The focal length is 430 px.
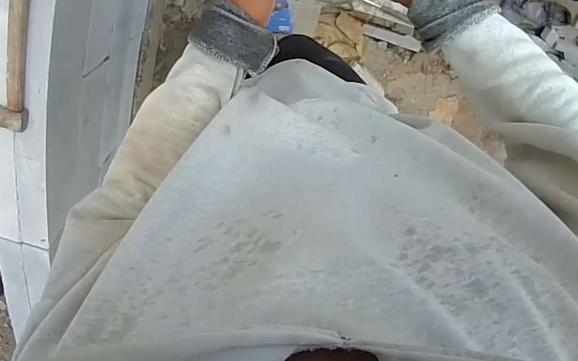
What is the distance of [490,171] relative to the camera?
30.7cm

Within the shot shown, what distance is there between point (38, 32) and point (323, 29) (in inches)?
49.04

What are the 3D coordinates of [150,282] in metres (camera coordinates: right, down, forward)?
(-0.087, 0.067, 0.261)

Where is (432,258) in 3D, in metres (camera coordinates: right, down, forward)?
(0.084, 0.048, 0.242)

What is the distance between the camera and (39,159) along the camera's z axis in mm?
756

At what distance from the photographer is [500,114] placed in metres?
0.379

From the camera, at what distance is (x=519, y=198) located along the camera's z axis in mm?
278

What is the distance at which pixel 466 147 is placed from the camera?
1.167 ft

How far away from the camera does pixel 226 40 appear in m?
0.390

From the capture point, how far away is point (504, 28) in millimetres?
346

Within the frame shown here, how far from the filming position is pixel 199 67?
402mm

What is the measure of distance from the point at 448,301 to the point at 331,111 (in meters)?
0.269

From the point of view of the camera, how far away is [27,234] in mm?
833

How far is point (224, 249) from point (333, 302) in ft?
0.277

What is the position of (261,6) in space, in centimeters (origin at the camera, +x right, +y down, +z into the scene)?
(-2.7, -17.2, 39.9)
